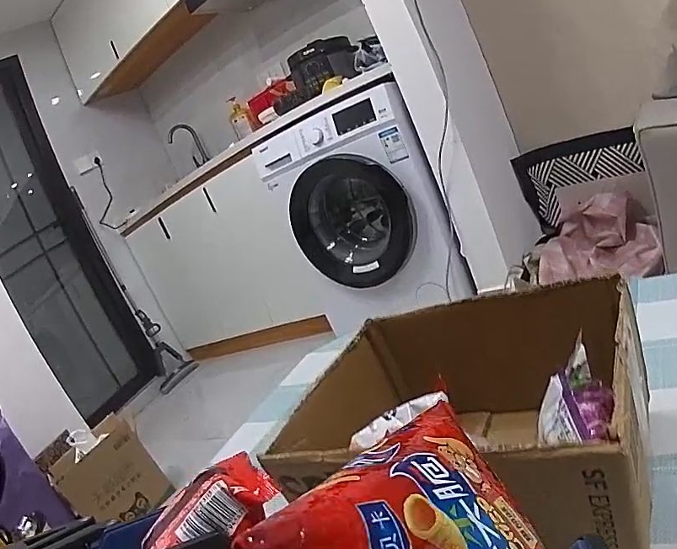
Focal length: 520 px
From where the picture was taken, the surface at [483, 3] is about 2.3 m away.
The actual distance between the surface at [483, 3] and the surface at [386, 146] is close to 1.1 m.
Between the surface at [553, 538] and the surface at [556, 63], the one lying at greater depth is the surface at [556, 63].
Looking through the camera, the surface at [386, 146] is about 1.9 m away.
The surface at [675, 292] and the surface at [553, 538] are 0.4 m apart.
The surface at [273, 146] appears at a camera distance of 2.1 m.
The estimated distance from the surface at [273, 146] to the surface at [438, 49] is 0.8 m.
